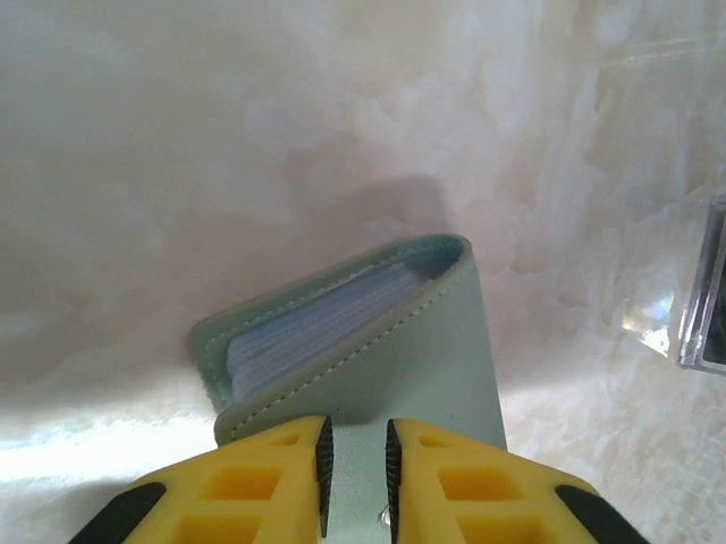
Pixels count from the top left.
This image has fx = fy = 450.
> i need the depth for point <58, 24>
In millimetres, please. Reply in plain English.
The distance between the lens and point <58, 24> is 74 millimetres.
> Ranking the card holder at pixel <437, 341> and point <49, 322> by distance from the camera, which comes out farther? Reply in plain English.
Ranking the card holder at pixel <437, 341> and point <49, 322> by depth, the farther comes out as the card holder at pixel <437, 341>.
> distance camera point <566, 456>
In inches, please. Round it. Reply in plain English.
Relative to the camera, point <566, 456> sits at a depth of 9 inches.
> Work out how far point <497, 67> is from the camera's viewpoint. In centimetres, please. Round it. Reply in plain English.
Point <497, 67> has a depth from the camera of 13 centimetres.
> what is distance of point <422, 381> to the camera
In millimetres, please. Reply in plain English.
From the lens, point <422, 381> is about 107 millimetres away.
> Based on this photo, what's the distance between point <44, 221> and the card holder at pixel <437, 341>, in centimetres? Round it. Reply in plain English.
The straight-line distance between point <44, 221> and the card holder at pixel <437, 341> is 8 centimetres.
